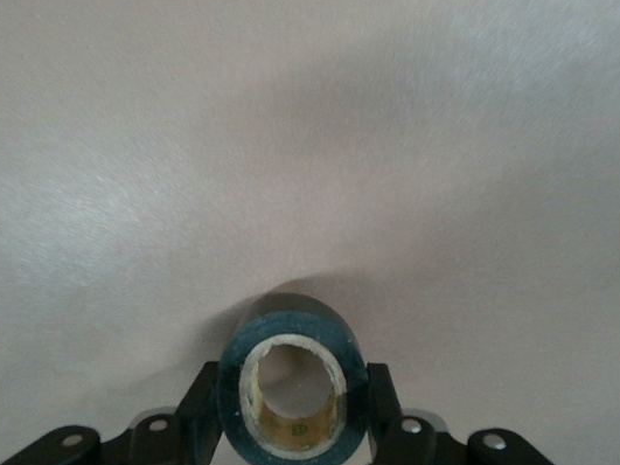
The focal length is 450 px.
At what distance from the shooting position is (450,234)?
0.164 meters

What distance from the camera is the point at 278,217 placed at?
16.1cm

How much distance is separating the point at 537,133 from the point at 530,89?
0.016 metres

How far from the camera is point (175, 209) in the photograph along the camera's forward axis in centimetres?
16.0

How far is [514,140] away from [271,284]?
10.1 cm

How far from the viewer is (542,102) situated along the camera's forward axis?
158 mm

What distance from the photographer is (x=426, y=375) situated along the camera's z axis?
172 mm

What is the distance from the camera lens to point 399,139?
15.8cm

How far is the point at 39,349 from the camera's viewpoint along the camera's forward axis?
0.166 metres

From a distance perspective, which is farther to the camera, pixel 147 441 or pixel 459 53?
pixel 459 53

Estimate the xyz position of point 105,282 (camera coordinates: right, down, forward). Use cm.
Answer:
(-7.3, 1.8, 16.3)

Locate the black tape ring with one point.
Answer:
(298, 313)

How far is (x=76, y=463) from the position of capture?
0.103 meters

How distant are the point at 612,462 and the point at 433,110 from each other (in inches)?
6.33

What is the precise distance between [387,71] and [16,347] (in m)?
0.165

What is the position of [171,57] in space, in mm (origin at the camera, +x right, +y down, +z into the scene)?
(-46, -58, 152)

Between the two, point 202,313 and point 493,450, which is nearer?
point 493,450
